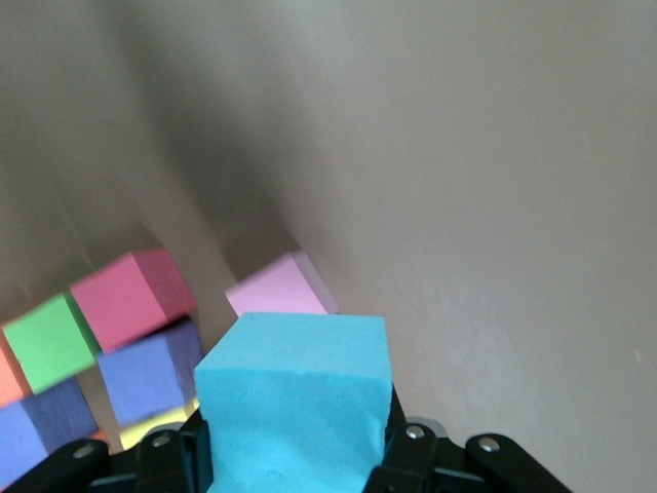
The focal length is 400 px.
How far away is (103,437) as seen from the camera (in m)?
0.377

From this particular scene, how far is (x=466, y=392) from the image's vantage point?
0.350m

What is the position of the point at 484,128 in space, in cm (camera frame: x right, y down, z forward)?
(13.2, -10.3, 34.2)

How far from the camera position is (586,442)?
1.126 ft

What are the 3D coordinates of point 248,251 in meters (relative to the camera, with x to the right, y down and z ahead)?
(-0.074, 0.003, 0.360)

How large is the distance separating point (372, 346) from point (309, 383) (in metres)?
0.028

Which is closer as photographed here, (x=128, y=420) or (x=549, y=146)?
(x=128, y=420)

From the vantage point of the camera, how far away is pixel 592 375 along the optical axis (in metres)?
0.341

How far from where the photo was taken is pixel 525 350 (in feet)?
1.132

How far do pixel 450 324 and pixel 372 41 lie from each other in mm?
257

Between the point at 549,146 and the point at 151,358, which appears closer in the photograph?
the point at 151,358

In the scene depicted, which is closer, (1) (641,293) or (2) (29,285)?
(1) (641,293)

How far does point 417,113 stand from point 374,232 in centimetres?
11.0

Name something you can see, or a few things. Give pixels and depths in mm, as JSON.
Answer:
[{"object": "sky blue block", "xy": [293, 394], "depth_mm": 121}]

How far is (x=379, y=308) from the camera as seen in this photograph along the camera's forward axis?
1.159 feet

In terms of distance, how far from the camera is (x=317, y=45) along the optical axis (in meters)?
0.350

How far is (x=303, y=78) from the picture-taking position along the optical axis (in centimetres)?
35.2

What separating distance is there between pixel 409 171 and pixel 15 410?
15.01 inches
